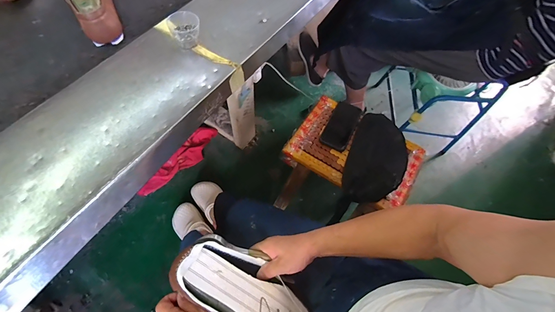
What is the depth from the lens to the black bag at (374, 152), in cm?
71.2
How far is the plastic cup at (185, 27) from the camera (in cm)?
56.5
